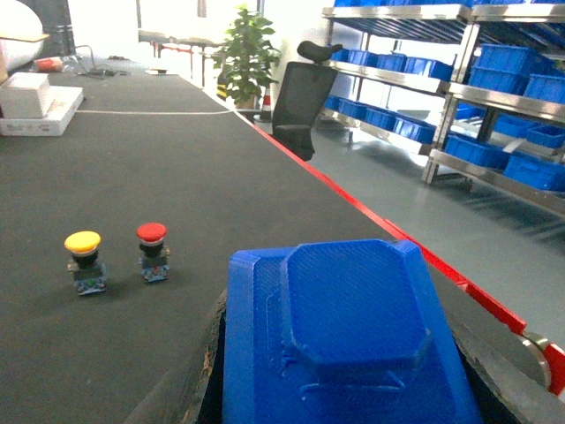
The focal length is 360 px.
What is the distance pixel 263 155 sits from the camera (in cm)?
105.7

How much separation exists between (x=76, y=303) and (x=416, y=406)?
0.483 meters

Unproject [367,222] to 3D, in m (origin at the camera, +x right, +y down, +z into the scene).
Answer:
(0.161, 0.003, 0.750)

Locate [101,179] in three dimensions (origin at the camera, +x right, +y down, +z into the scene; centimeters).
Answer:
(-41.9, -9.1, 79.1)

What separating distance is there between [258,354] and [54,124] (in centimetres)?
118.1

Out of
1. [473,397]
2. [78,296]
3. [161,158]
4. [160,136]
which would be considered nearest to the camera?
[473,397]

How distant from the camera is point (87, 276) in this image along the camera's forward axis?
0.448 metres

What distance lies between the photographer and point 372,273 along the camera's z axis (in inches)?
2.81

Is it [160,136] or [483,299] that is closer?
[483,299]

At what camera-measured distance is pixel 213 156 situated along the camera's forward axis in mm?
1003

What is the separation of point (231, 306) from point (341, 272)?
0.077 ft

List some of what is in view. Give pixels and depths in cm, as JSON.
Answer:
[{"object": "yellow push button", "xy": [84, 260], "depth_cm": 43.8}, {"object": "dark belt", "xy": [177, 177], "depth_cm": 84.9}, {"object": "red push button", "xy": [152, 250], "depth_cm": 47.2}, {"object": "white box", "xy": [35, 106], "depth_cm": 97.1}]

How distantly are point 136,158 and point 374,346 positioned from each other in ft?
3.205

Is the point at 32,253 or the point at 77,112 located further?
the point at 77,112

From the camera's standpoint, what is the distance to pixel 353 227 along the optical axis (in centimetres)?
72.3

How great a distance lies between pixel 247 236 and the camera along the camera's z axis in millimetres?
644

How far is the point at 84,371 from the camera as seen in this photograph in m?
0.364

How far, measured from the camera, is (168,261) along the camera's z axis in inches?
21.19
